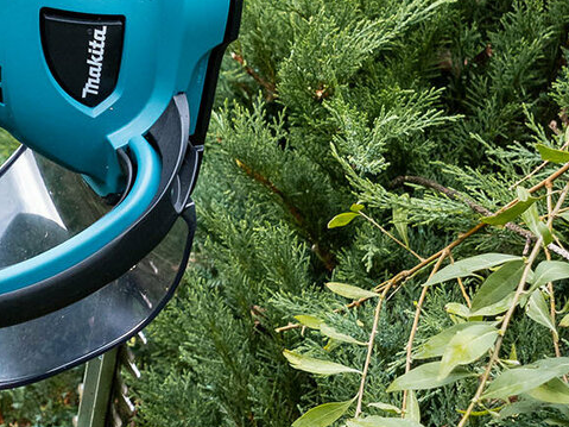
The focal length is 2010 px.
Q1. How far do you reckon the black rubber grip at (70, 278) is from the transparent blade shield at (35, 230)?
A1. 0.154 m

